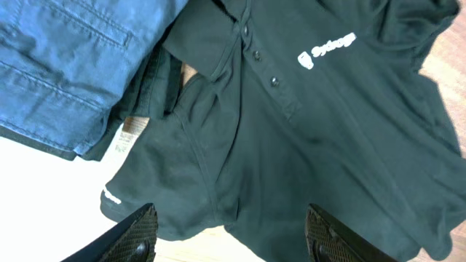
Input: Estimate the left/right move needed to align the gripper with the black polo shirt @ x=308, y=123. In inches, please. Reply in plain English.
Output: In the left-right direction, the black polo shirt is displaced from the claw by 4.0 inches to the right.
Input: Looking through the gripper camera, what's the vertical distance between the gripper's aim line and the blue garment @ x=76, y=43, in inches? Reply in plain English.
Output: The up/down move of the end effector in its own frame that lines it up with the blue garment is 2.1 inches up.
Input: The blue garment sideways from the fingers: how far, in inches? Reply in plain English.
Output: The lateral move that lines the hand up with the blue garment is 4.6 inches to the left.
Input: With respect to the gripper, is the white logo @ x=345, y=41 located on the left or on the right? Reply in plain English.
Output: The side of the gripper that the white logo @ x=345, y=41 is on is the right.
